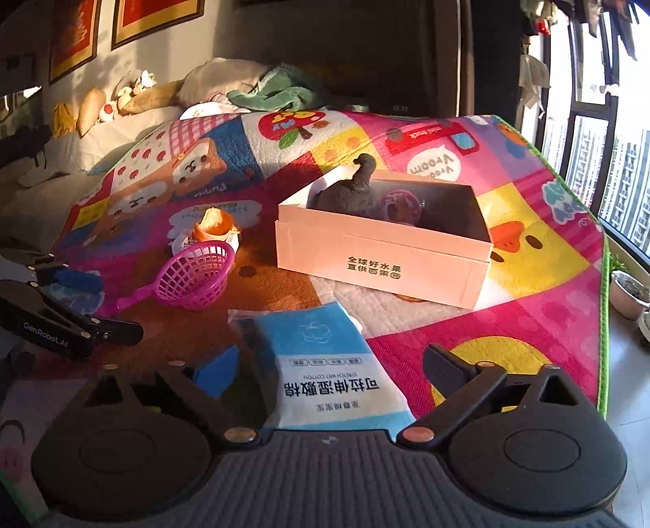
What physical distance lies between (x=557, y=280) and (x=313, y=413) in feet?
1.17

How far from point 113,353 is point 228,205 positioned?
1.112 ft

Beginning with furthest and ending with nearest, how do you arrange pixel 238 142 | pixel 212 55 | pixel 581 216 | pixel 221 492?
pixel 212 55
pixel 238 142
pixel 581 216
pixel 221 492

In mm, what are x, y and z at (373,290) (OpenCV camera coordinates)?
(44, 16, 286)

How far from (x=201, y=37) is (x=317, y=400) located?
1714 mm

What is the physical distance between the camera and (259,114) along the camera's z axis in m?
0.57

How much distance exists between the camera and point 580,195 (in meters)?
2.09

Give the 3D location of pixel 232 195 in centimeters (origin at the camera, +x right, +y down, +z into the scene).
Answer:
(-17.3, -14.1, 51.7)

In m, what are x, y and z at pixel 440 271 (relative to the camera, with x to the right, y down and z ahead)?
(0.098, -0.002, 0.252)

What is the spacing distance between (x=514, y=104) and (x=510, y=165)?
651 millimetres

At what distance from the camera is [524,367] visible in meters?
0.20

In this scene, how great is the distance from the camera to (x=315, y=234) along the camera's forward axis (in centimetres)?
27.6

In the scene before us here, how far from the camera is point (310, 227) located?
0.901 feet

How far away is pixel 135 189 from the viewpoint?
59.6 centimetres

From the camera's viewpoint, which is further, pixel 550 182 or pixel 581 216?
pixel 550 182

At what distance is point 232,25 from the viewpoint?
1.05m

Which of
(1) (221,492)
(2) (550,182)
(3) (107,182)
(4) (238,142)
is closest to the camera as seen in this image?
(1) (221,492)

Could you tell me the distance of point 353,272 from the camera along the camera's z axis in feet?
0.93

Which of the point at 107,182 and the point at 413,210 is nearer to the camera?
the point at 413,210

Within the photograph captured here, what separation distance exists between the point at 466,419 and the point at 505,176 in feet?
1.65

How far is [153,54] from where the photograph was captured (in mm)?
1152

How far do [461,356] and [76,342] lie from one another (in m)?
0.27

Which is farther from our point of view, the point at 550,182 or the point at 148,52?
the point at 148,52
